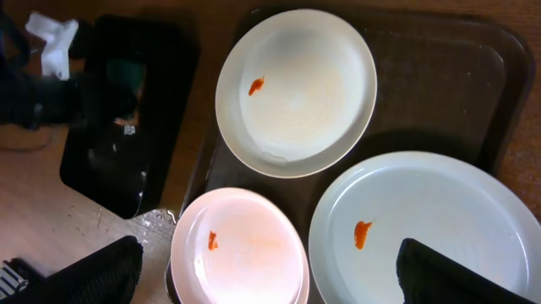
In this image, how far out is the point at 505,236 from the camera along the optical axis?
238mm

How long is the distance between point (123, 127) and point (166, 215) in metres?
0.15

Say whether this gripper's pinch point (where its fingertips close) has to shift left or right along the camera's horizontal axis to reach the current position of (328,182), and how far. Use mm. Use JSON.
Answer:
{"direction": "right", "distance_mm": 68}

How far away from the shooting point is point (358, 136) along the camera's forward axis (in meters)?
0.29

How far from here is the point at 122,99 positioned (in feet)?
1.26

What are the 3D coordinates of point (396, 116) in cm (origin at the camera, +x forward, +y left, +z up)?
(28.4, -13.4, 3.5)

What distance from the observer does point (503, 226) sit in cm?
24.0

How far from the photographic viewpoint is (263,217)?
12.77 inches

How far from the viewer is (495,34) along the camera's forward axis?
0.25 m

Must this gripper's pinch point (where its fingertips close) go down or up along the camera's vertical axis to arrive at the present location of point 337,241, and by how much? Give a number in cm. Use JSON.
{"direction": "down", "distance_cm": 6.4}

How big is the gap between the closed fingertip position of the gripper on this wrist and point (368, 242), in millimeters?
225

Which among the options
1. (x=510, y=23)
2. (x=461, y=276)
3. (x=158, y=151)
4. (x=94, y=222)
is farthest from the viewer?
(x=94, y=222)

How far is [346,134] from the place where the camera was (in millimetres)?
300

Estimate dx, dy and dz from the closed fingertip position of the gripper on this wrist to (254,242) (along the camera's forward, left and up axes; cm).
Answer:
(23.7, 1.6, -7.7)

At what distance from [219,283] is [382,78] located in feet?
1.03

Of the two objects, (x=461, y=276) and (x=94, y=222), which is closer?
(x=461, y=276)

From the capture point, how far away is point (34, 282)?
0.51 meters

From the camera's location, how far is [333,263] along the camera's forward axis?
29.5 cm

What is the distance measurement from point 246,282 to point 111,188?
254mm

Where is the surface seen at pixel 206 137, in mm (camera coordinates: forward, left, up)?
(377, 84, 19)

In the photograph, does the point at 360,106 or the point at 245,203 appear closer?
the point at 360,106

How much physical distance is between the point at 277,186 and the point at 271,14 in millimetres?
218

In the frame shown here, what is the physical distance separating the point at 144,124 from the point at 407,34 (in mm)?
354

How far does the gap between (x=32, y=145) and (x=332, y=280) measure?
0.62 metres

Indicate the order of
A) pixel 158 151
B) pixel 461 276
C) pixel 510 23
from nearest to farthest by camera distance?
1. pixel 461 276
2. pixel 510 23
3. pixel 158 151

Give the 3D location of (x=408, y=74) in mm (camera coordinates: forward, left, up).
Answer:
(283, -146, 79)
